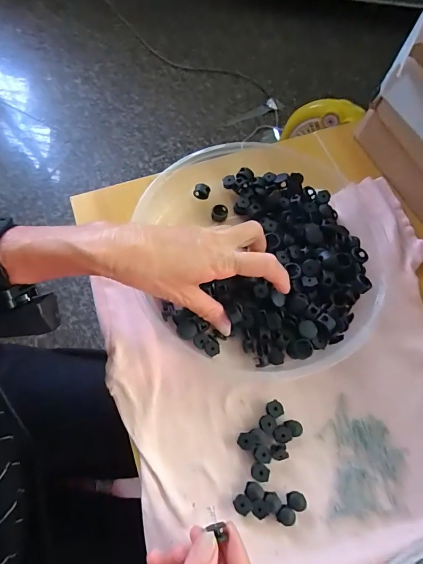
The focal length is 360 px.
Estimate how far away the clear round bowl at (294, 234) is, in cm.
35.0
